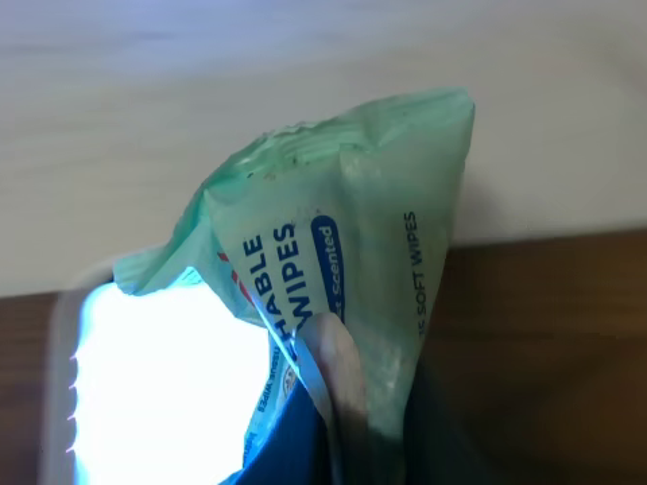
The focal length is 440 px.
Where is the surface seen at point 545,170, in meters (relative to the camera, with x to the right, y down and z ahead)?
(0.107, -0.035, 0.204)

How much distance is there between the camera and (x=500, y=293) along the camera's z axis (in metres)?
0.22

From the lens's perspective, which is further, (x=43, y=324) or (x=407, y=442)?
(x=43, y=324)

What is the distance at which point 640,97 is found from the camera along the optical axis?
174 millimetres

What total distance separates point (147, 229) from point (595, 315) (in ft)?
0.76

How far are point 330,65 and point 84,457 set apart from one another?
211 mm

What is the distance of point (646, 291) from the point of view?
20.5 cm

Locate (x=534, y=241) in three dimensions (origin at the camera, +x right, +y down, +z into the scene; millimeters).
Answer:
(120, 0, 239)

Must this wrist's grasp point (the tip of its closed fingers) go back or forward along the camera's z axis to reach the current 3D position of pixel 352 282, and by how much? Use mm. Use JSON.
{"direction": "back", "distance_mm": 18}

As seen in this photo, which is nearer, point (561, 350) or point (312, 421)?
point (312, 421)

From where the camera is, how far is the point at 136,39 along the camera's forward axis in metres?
0.16

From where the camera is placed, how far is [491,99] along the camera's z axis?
0.580ft

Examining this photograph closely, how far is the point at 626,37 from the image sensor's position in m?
0.16

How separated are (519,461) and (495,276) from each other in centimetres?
9.2

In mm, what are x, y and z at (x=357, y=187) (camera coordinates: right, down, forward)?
(6, -10, 79)

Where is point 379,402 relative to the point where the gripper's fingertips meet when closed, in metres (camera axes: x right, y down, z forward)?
(0.002, -0.008, -0.023)

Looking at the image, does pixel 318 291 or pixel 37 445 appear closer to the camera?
pixel 318 291

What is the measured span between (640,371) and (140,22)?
0.25 meters

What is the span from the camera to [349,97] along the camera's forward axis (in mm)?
178

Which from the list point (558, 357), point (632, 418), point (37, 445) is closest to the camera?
point (632, 418)

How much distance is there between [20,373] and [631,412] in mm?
308

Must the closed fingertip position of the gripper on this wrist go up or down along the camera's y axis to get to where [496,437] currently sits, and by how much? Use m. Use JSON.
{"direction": "down", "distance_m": 0.048}

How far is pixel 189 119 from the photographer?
7.41 inches

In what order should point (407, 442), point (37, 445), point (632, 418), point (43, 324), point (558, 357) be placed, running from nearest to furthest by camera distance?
point (407, 442)
point (632, 418)
point (558, 357)
point (37, 445)
point (43, 324)

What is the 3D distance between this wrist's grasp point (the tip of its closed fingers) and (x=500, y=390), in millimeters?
125

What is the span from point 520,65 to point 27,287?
0.30 metres

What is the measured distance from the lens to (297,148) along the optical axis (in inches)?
3.37
